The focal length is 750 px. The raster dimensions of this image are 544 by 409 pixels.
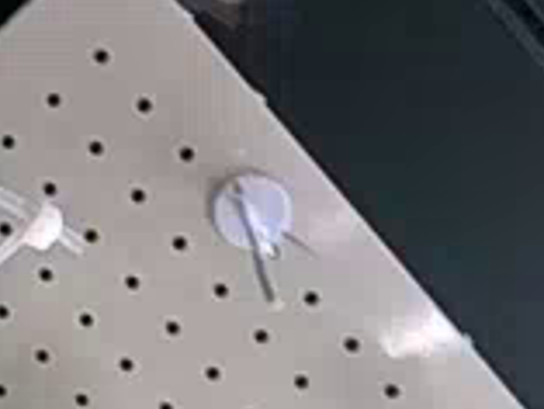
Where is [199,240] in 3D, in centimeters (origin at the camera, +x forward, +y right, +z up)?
(34.6, -3.4, -1.7)

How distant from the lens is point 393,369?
366 millimetres

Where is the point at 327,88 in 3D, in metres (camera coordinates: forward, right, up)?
(0.369, 0.024, 0.055)

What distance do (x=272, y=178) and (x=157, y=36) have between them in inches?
3.19

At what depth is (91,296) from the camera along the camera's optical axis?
0.345 metres

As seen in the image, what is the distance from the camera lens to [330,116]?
0.371 meters

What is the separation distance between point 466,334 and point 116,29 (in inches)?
8.66

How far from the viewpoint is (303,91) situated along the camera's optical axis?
1.208 feet

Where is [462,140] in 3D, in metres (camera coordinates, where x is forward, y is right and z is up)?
(0.380, 0.085, 0.030)

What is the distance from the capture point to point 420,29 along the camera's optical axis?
371 millimetres

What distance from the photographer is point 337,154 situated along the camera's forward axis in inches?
14.74

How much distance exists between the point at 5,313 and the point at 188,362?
91 mm

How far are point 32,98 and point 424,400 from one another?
8.95 inches

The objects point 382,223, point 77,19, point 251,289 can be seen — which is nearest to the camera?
point 77,19

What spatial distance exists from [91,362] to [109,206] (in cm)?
7.7

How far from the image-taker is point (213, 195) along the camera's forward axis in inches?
13.52

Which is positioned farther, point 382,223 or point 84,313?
point 382,223

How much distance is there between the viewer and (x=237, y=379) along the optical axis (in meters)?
0.359

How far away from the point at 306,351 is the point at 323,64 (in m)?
0.134

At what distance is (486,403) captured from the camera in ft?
1.225

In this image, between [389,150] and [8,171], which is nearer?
[8,171]

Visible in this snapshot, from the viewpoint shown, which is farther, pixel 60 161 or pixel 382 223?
pixel 382 223

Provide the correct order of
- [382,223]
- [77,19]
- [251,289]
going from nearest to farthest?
[77,19] → [251,289] → [382,223]
